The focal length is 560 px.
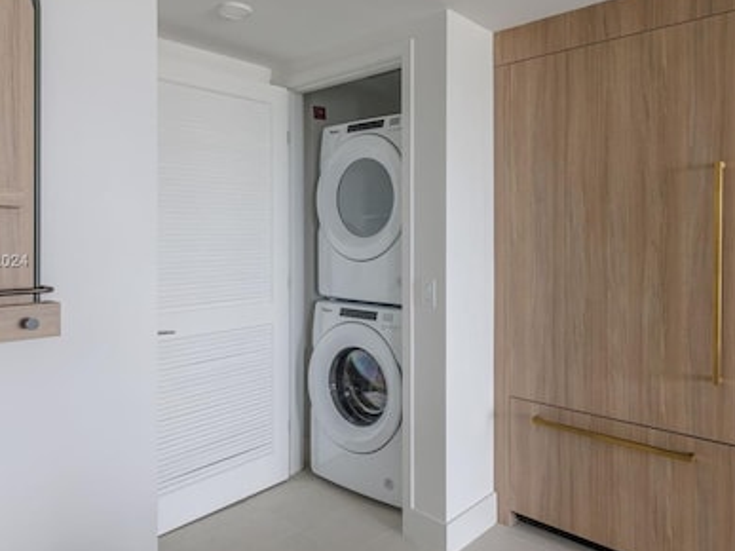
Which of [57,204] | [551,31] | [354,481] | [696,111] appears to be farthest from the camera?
[354,481]

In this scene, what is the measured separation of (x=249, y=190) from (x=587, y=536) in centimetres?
212

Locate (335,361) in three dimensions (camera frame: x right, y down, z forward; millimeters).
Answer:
(-160, 442, 2907)

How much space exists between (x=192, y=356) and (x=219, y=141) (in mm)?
984

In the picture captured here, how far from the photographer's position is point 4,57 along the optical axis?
3.66 ft

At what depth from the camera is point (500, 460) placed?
2.50 metres

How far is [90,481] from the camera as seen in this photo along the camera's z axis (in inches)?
51.1

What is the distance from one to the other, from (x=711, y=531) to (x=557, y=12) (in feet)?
6.56

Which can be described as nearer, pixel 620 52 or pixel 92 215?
pixel 92 215

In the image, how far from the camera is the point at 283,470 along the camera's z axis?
9.86 feet

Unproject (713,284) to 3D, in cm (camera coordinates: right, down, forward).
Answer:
(118, 3, 186)

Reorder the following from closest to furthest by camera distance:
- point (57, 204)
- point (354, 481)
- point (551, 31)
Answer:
point (57, 204), point (551, 31), point (354, 481)

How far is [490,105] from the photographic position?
2.42m

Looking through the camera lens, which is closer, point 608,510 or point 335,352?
point 608,510

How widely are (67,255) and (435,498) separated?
1700 mm

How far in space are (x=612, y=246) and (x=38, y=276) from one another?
1858mm

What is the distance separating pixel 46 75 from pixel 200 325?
1.53 m

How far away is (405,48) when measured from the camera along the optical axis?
7.65 feet

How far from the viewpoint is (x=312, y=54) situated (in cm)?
273

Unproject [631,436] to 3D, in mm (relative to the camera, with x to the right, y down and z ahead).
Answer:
(999, 604, 2087)

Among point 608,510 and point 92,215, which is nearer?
point 92,215

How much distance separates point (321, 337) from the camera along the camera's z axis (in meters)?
2.94

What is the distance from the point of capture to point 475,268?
7.82 feet
